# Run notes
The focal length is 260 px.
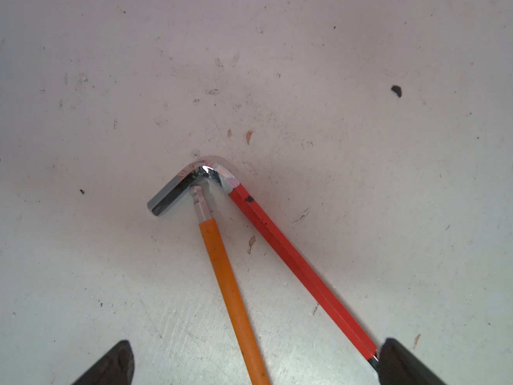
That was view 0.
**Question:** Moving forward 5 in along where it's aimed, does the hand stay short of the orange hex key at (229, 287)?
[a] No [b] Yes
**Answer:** [a] No

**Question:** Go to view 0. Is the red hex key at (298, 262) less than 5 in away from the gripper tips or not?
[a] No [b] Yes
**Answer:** [b] Yes

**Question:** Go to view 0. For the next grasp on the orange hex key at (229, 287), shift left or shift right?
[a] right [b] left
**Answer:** [b] left

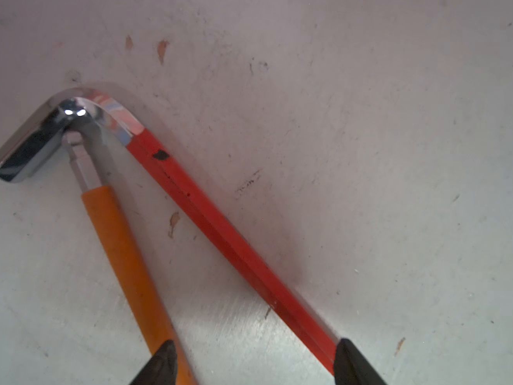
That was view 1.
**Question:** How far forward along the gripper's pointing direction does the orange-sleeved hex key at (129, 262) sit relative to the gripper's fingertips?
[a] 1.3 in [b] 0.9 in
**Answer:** [b] 0.9 in

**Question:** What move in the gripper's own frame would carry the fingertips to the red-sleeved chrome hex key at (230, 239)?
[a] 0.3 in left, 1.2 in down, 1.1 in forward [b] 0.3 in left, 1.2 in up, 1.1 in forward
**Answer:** [b] 0.3 in left, 1.2 in up, 1.1 in forward

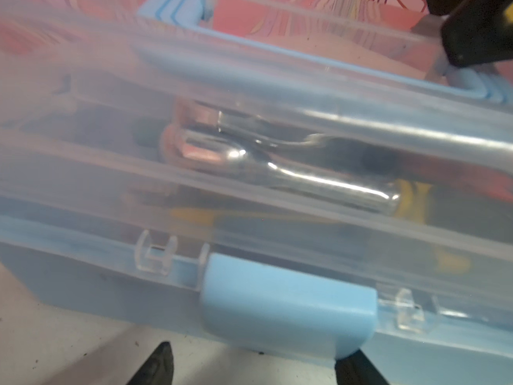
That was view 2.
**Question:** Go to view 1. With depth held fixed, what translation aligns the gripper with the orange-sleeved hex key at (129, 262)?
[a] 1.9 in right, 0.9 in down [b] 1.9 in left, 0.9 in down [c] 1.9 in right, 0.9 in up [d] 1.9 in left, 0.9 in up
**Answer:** [d] 1.9 in left, 0.9 in up

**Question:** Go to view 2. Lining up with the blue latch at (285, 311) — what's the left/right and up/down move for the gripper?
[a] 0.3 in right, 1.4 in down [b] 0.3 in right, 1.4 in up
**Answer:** [b] 0.3 in right, 1.4 in up

